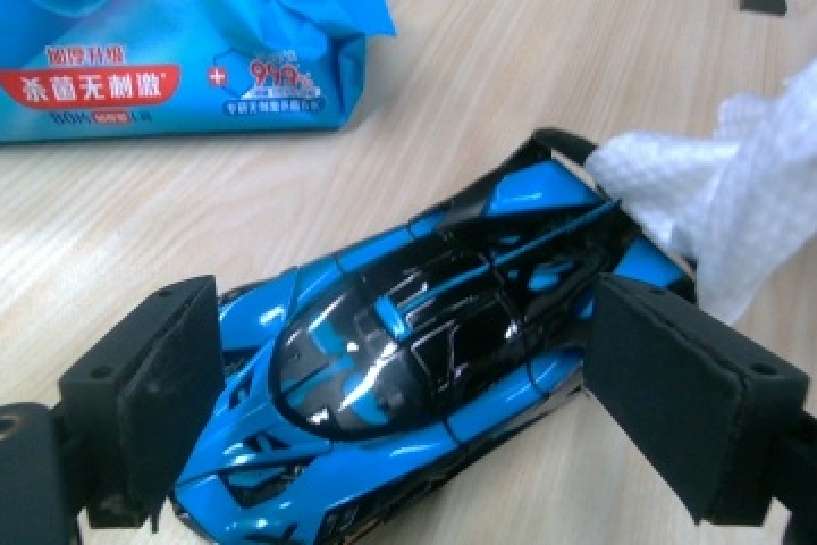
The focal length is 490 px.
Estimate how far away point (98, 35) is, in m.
0.170
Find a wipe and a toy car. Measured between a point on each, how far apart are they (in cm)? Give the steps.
Wipe: at (691, 196), depth ≈ 12.0 cm
Toy car: at (405, 346), depth ≈ 11.6 cm
Gap across the image ≈ 7.9 cm
Depth gap = 12.0 - 11.6 = 0.4 cm
Distance = √(gap across the image² + depth gap²) = √(7.9² + 0.4²) = 7.9 cm
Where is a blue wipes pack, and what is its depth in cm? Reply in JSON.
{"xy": [14, 71], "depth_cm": 17.0}
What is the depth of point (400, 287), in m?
0.124
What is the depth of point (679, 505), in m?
0.125
